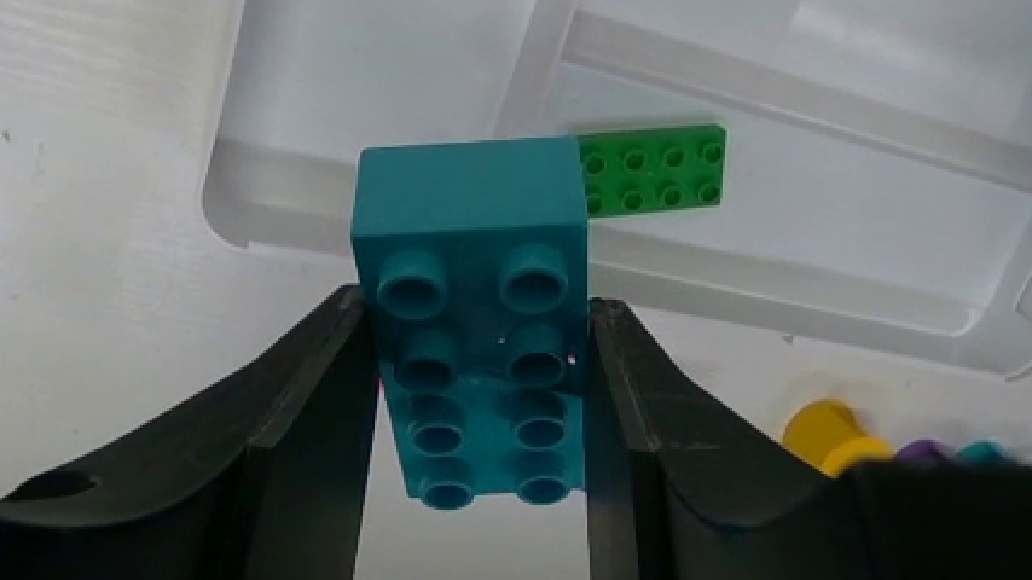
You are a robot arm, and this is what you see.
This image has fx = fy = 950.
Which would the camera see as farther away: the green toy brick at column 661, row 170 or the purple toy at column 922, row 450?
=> the purple toy
